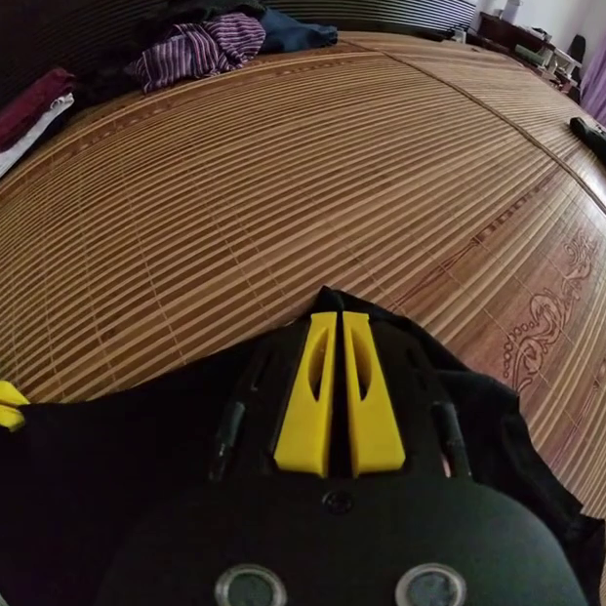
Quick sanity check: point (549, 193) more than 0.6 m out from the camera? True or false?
false
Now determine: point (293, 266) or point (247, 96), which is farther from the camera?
Point (247, 96) is deeper.
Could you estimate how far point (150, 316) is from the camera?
Roughly 0.206 m.
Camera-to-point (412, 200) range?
Point (412, 200) sits about 0.258 m away.
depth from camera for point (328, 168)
Looks like 0.275 m.
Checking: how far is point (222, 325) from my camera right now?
Approximately 0.204 m.
